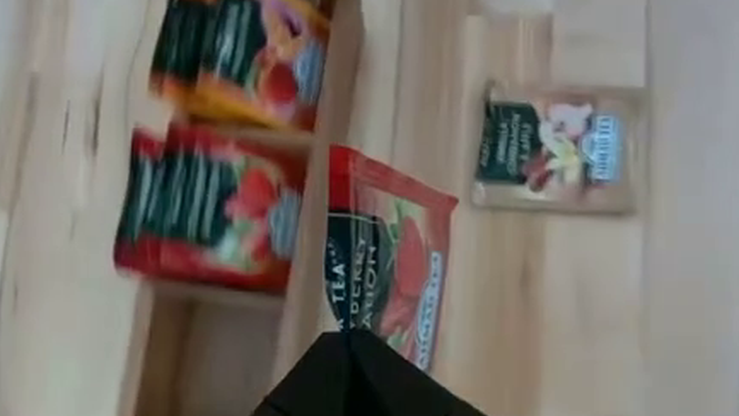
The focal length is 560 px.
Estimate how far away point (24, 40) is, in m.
0.35
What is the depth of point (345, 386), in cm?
8.2
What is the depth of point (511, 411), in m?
0.27
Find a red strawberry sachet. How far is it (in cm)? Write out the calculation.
Location: (214, 196)
Edges: (199, 282), (221, 135)
Size in pixels = √((221 - 199)² + (282 - 135)²) = 149 px
True size ≈ 6.8 cm
Depth = focal length · true size / size in pixels = 560 · 6.8 / 149 = 25.6 cm
